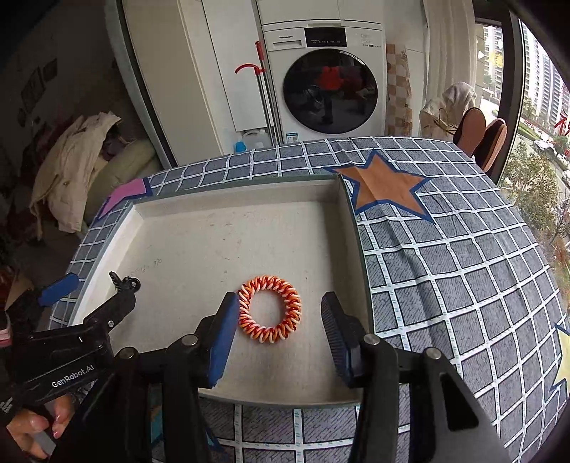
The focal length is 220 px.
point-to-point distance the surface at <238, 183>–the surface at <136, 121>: 1092 mm
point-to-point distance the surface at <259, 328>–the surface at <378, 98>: 1245 mm
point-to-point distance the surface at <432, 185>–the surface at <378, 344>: 271 mm
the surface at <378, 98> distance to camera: 898 mm
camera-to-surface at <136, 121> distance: 845 mm
